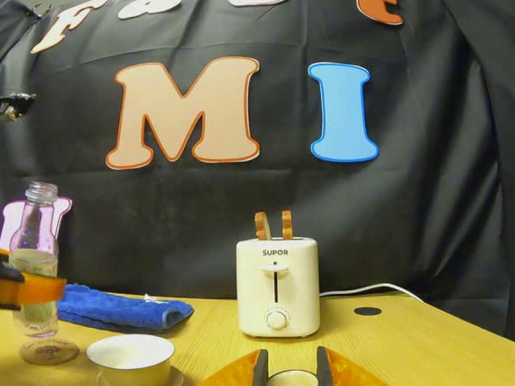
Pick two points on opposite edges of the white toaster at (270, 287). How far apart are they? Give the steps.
Physical span ≈ 12.8 cm
Endpoints: (237, 289), (319, 286)
Apparent span = √((319 − 237)² + (289 − 286)²) = 82 px
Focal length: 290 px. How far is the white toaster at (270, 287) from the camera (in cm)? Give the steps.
Depth = focal length × physical span ÷ apparent span = 290 × 12.8 ÷ 82 = 45.3 cm
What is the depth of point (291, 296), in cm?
42.6
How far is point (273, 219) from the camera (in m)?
0.697
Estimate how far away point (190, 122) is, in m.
0.638
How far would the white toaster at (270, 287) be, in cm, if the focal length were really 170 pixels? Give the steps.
Depth = focal length × physical span ÷ apparent span = 170 × 12.8 ÷ 82 = 26.5 cm
